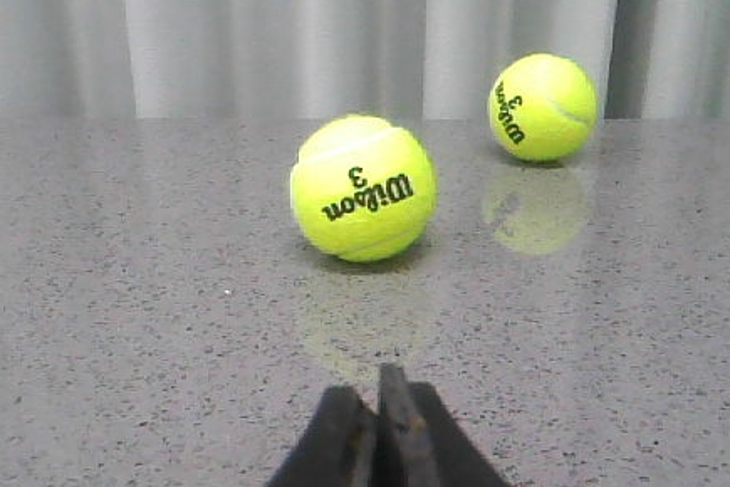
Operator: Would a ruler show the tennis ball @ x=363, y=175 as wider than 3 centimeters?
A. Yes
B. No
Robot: A
